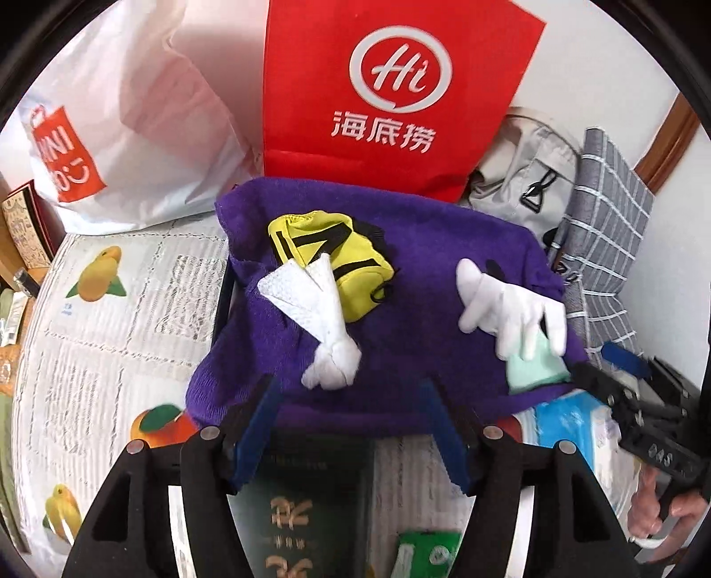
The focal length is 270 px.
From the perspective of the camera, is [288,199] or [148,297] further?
[288,199]

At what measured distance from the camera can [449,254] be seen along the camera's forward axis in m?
0.270

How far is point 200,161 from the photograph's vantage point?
0.187m

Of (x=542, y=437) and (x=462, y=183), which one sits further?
(x=462, y=183)

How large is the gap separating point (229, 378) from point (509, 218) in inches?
13.53

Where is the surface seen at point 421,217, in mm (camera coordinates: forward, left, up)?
(263, -73, 94)

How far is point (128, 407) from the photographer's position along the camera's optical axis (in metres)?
0.145

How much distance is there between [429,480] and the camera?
16.8 cm

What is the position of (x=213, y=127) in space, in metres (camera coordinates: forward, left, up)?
(0.179, 0.121, 0.160)

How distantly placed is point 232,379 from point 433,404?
117 millimetres

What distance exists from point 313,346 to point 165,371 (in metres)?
0.117

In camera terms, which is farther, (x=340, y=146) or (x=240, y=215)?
(x=340, y=146)

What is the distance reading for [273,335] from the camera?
19.0 cm

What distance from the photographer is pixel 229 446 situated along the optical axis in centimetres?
6.8

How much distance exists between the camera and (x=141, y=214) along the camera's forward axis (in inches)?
7.26

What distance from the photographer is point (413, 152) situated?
0.231m

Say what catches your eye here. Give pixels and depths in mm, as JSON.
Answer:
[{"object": "draped purple terry towel", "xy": [426, 320], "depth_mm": 226}]

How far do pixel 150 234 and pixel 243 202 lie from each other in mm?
112
